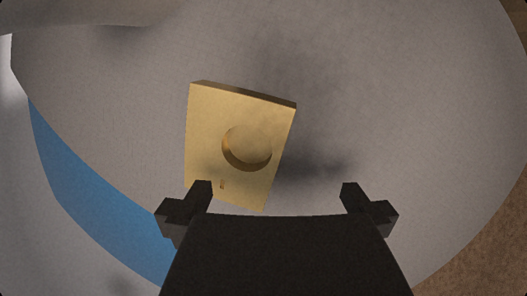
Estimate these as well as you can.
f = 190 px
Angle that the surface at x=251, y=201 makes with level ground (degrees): 0°
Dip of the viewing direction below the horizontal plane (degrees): 63°
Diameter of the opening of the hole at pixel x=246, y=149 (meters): 0.043 meters
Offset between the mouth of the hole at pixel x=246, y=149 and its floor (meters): 0.015 meters
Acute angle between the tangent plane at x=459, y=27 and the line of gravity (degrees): 90°
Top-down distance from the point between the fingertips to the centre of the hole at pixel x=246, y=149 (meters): 0.036 meters
